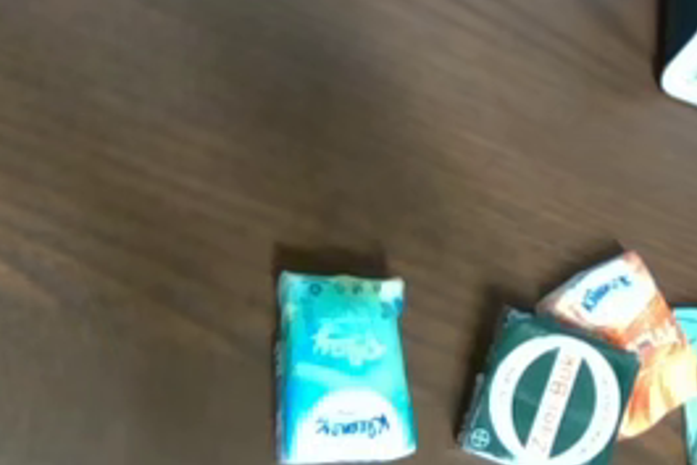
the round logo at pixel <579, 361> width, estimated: 5.5 centimeters
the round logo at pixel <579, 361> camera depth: 36.0 centimeters
